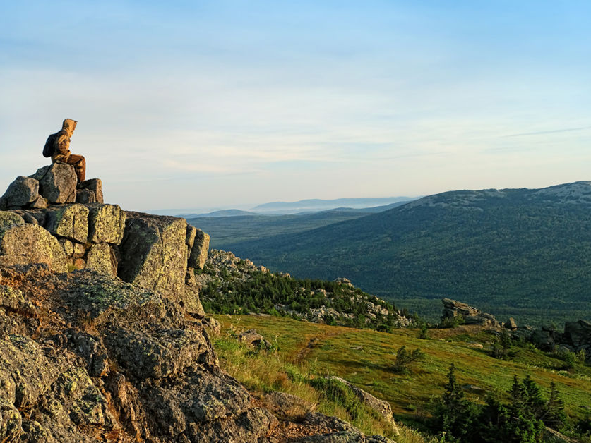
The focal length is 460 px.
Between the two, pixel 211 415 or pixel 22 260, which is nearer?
pixel 211 415

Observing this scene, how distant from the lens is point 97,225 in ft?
66.9

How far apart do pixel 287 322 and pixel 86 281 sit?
38.0 metres

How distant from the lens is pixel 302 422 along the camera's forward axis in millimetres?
8805

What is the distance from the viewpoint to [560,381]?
37.6 meters

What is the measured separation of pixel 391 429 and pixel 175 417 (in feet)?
27.0

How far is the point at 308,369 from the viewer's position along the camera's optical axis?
21.3 m

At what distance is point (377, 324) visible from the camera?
5655 centimetres

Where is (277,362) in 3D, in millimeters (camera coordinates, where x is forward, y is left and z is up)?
(16646, 693, -5101)

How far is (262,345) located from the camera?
22.5m

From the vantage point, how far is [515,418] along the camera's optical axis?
19.5 metres

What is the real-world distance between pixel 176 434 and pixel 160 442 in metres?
0.30

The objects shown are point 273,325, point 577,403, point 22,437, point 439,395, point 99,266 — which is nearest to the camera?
point 22,437

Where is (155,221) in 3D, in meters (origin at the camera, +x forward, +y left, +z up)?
(23.16, 7.23, -0.03)

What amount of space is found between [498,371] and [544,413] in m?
13.2

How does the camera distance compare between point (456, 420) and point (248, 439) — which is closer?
point (248, 439)

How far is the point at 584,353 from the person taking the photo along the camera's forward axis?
51.4 m

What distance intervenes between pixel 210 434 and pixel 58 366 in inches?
103

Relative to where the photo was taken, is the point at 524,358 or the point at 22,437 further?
the point at 524,358

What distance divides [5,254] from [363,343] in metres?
33.4

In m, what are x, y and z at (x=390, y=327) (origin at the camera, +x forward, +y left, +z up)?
(54.07, -10.72, -12.23)

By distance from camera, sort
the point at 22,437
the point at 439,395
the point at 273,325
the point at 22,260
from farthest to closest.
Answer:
the point at 273,325, the point at 439,395, the point at 22,260, the point at 22,437

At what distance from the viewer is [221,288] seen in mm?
57834
